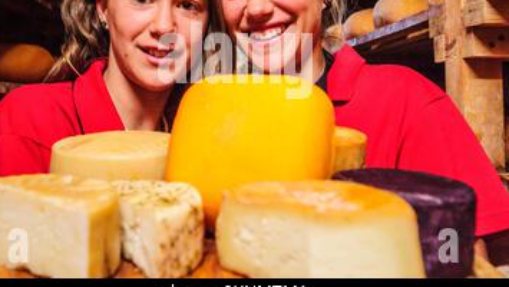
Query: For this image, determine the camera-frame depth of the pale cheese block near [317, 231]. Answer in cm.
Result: ~63.4 cm
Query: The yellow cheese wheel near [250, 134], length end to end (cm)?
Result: ~18.4 cm
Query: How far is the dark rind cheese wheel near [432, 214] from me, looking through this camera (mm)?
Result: ~683 mm
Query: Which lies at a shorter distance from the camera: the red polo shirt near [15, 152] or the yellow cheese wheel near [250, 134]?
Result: the yellow cheese wheel
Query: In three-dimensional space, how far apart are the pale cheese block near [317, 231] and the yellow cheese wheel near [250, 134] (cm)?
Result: ~14.2 cm
